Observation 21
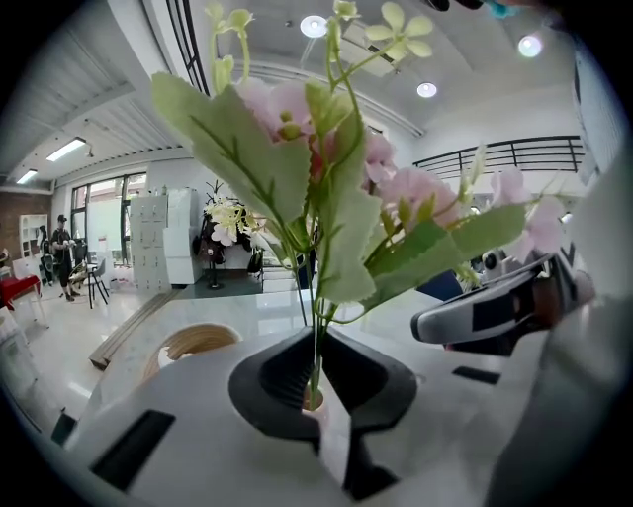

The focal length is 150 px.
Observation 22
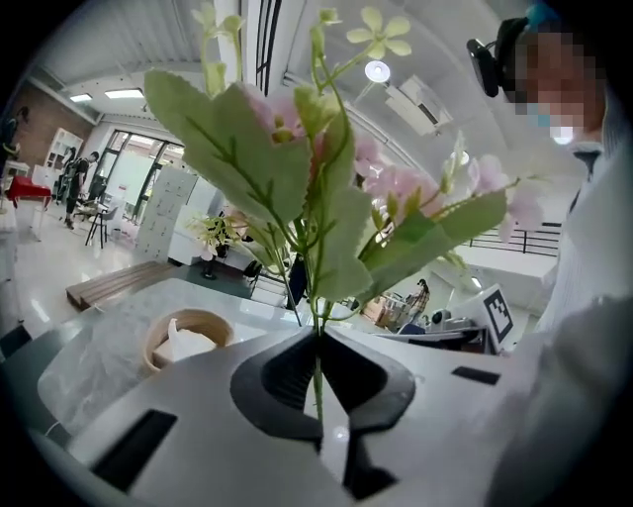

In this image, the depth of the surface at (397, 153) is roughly 368.0 cm.
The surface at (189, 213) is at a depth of 216.7 cm.
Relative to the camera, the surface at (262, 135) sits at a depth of 6.0 cm.
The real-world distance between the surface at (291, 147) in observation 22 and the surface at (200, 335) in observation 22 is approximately 37.3 cm.
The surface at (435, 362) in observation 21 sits 26.6 cm from the camera.
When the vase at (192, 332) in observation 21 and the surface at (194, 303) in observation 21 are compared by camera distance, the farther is the surface at (194, 303) in observation 21.
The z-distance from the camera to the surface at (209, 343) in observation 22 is 24.0 cm.
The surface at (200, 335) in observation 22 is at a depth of 24.7 cm.
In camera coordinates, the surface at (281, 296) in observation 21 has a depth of 61.1 cm.
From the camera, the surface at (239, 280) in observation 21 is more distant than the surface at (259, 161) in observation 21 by 265.7 cm.
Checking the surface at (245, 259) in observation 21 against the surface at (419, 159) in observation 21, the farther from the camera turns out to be the surface at (419, 159) in observation 21.
